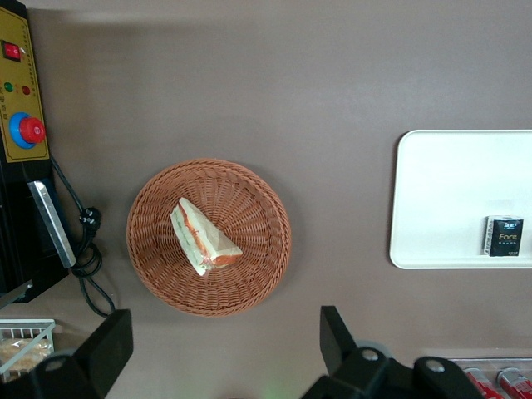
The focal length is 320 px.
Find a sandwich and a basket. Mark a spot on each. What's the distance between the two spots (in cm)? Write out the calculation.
Sandwich: at (204, 239), depth ~ 52.6 cm
Basket: at (249, 290), depth ~ 61.1 cm
Gap in the image plane ~ 12.7 cm
Depth gap = 61.1 - 52.6 = 8.5 cm
Total distance = sqrt(gap in the image plane**2 + depth gap**2) = sqrt(12.7**2 + 8.5**2) = 15.3 cm
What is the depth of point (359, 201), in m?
0.609
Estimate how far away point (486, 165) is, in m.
0.589
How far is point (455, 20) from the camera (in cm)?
54.4
